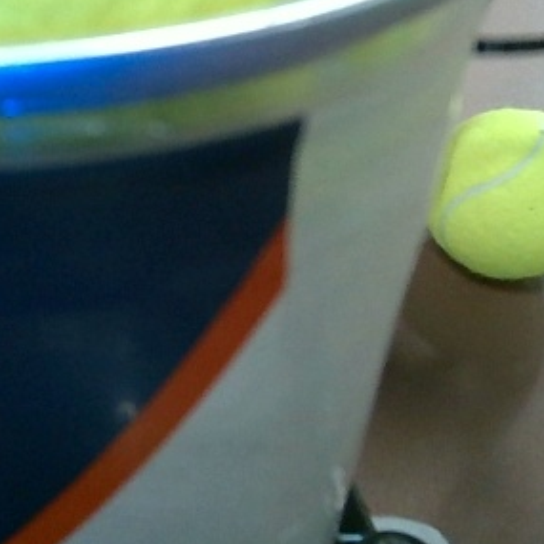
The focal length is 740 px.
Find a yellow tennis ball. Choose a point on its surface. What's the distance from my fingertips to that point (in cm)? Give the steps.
Where the fingertips would meet: at (125, 495), depth ≈ 16.4 cm
Yellow tennis ball: at (520, 203), depth ≈ 27.4 cm
Ahead = object depth − fingertip depth = 27.4 − 16.4 = 11.0 cm
Right of the fingertips ≈ 14.0 cm
Down from the fingertips ≈ -6.7 cm
Total distance = √(ahead² + right² + down²) = √(11.0² + 14.0² + (-6.7)²) = 19.0 cm
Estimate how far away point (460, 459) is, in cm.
24.8
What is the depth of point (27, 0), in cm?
6.6
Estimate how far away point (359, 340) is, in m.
0.094
